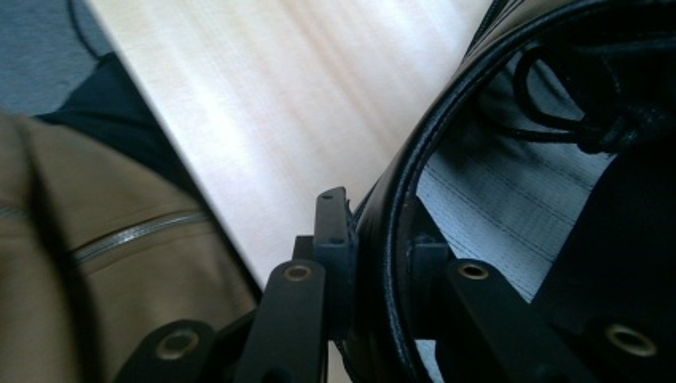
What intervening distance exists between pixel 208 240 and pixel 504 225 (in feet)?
0.543

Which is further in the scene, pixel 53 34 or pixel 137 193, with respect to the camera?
pixel 53 34

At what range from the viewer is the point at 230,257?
0.213 meters

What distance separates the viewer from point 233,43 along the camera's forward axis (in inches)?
7.10

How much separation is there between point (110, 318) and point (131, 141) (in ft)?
0.420

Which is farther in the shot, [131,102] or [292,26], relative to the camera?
[131,102]

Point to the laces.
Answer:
(589, 120)

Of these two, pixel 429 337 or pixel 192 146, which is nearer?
pixel 429 337

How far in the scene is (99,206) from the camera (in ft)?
0.634

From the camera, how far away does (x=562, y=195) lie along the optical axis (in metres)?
0.166

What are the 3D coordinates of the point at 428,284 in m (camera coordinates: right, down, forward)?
(0.020, 0.021, 0.077)

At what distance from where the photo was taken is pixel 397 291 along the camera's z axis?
2.73 inches

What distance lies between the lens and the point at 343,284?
76 millimetres

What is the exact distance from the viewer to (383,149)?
0.549 feet

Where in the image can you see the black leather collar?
(383, 240)

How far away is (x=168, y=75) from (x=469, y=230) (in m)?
0.174

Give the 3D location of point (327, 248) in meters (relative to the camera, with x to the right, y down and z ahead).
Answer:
(-0.002, 0.012, 0.075)

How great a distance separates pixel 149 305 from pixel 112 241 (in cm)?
4.1

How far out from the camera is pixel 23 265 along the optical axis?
0.151 metres
